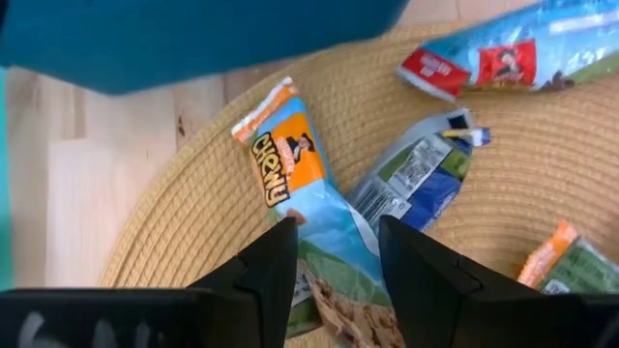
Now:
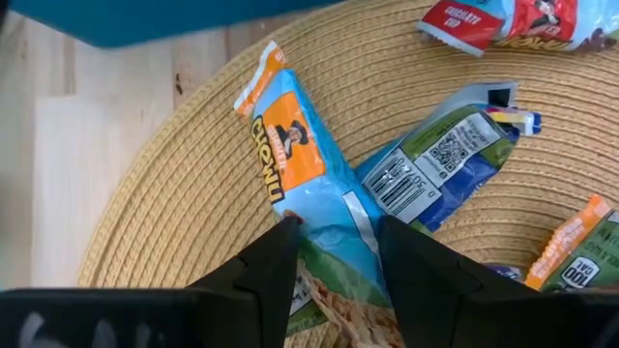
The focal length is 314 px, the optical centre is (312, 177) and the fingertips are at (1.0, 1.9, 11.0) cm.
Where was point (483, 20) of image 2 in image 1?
[453, 71]
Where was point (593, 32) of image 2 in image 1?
[553, 75]
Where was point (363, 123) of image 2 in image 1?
[350, 160]
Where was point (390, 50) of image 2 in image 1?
[373, 92]
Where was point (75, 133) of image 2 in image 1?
[86, 174]
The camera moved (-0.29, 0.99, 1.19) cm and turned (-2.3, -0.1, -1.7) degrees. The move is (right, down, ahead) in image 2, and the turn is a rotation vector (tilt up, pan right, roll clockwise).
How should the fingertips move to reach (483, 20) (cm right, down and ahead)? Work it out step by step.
Same point in image 1: (453, 71)
Lens distortion: small
With the camera's turn undone = (453, 71) rotated by (2.3, 0.1, 1.7) degrees = (459, 61)
Parallax in y = 61 - 20 = 41 px
Pixels from centre = 61 - 177 = -116 px
Depth = (focal length * move down - pixels from centre * move ahead) / parallax = (314 * 0.99 - (-116) * 1.19) / 41 = (310.86 - (-138.04)) / 41 = 448.9 / 41 = 10.9 cm
Right of the camera = (x - centre x) * depth / focal length = (483 - 312) * 10.9 / 314 = 5.9 cm
Down from the camera = (y - centre y) * depth / focal length = (20 - 177) * 10.9 / 314 = -5.5 cm
Offset = (right, down, depth) - fingertips = (5.9, -5.5, 10.9) - (1.0, 1.9, 11.0) = (4.9, -7.4, -0.1) cm
Is that point where the fingertips would close? no
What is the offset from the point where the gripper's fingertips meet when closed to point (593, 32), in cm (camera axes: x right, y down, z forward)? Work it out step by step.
Same point in image 1: (553, 75)
Lens distortion: small
With the camera's turn undone = (553, 75) rotated by (2.3, 0.1, 1.7) degrees = (560, 68)
Parallax in y = 68 - 32 = 36 px
Pixels from centre = 68 - 177 = -109 px
Depth = (focal length * move down - pixels from centre * move ahead) / parallax = (314 * 0.99 - (-109) * 1.19) / 36 = (310.86 - (-129.71)) / 36 = 440.57 / 36 = 12.2 cm
Right of the camera ~ 11.1 cm
Down from the camera ~ -5.7 cm
Offset = (right, down, depth) - fingertips = (11.1, -5.7, 12.2) - (1.0, 1.9, 11.0) = (10.1, -7.6, 1.2) cm
Is that point where the fingertips would close? no
